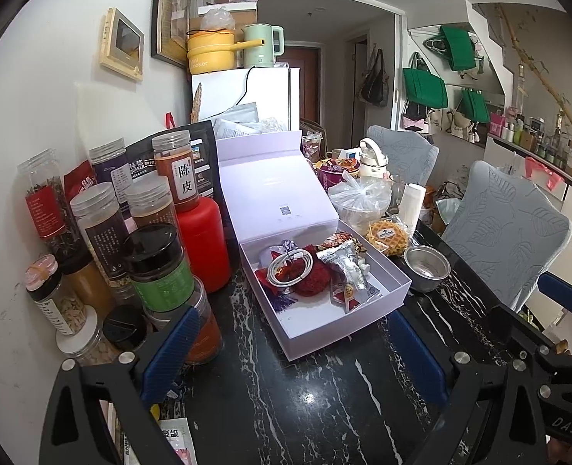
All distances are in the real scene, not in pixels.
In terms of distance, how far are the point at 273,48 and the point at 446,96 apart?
1614 mm

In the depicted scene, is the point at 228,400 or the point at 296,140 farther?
the point at 296,140

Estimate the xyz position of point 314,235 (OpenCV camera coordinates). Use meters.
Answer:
(0.061, 0.006, 0.499)

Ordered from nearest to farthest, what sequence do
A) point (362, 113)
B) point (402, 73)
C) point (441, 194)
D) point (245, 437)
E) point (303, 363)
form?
point (245, 437) < point (303, 363) < point (402, 73) < point (441, 194) < point (362, 113)

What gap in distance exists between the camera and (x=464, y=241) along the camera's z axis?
634 mm

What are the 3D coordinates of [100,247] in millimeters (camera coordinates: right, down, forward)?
(-208, 15, 205)

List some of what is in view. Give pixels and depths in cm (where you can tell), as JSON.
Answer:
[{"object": "coiled white cable", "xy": [289, 267]}, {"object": "purple tassel", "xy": [284, 304], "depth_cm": 37.9}, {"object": "open white gift box", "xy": [332, 337], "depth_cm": 30.8}, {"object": "red bottle", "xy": [205, 244], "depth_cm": 35.3}]

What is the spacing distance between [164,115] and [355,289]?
88.2 centimetres

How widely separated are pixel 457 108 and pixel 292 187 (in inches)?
98.25

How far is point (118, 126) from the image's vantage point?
0.405 m

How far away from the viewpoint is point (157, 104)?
65.9cm

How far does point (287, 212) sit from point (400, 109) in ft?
6.280

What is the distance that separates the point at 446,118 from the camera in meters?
1.826

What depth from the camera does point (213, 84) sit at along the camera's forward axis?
898 mm

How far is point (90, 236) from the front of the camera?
7.67 inches

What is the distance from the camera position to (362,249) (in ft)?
1.387

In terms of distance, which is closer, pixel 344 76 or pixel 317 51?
pixel 344 76

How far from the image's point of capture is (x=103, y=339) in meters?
0.205
